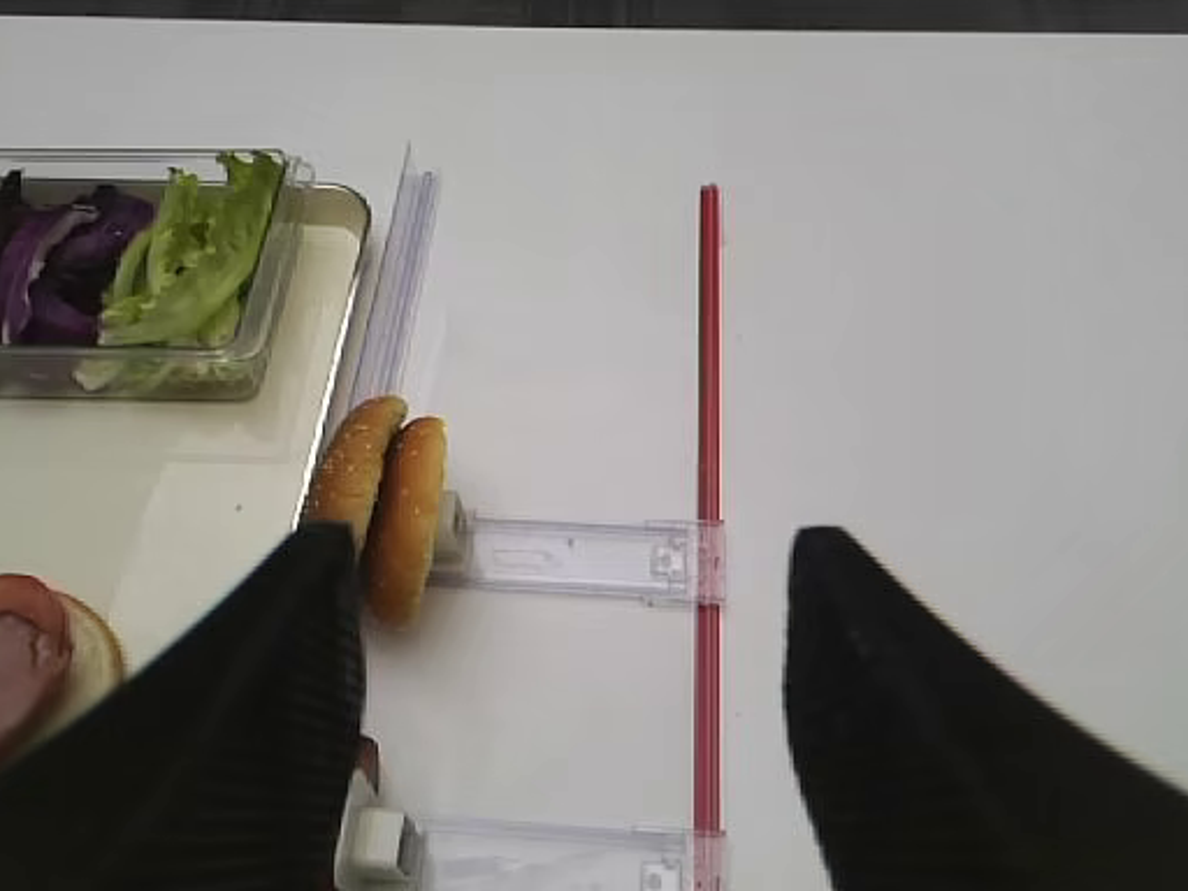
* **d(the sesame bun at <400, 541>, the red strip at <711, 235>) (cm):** 26.6
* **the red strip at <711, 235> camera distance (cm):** 62.7
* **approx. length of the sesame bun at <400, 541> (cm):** 8.4
